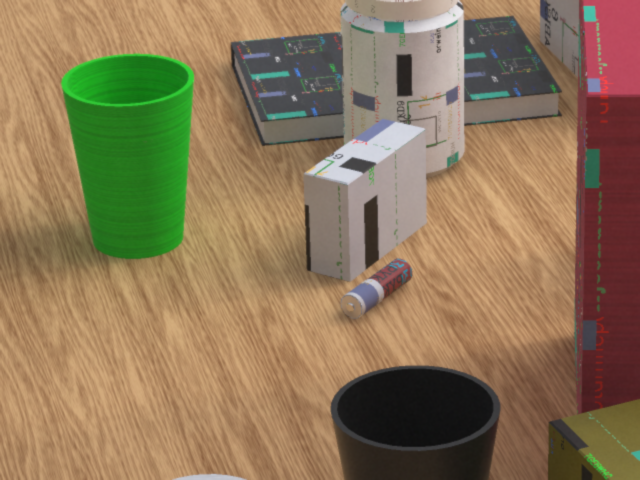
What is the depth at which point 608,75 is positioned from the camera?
1.22m

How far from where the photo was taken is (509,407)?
1372mm

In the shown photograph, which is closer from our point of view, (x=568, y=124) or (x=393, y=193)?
(x=393, y=193)

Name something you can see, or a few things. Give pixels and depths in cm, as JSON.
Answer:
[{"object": "box", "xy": [365, 199], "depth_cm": 149.2}, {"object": "cup", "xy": [132, 149], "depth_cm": 149.3}]

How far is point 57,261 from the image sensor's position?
5.025ft

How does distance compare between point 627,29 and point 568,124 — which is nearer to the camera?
point 627,29

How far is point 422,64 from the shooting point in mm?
1575

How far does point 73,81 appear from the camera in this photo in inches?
59.95

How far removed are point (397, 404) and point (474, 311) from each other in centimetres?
21.7

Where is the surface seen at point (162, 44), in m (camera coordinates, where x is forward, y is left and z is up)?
(1.812, 0.104, 0.130)

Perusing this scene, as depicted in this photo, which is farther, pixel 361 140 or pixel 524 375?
pixel 361 140

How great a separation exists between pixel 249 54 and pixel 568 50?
204 millimetres

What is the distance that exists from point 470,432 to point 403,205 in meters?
0.30

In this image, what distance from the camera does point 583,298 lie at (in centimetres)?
124.5

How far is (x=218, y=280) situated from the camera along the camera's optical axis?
4.939 ft

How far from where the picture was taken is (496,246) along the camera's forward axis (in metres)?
1.53

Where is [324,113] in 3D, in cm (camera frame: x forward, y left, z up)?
(166.2, -0.3, 7.7)

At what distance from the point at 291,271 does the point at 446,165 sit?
0.15m
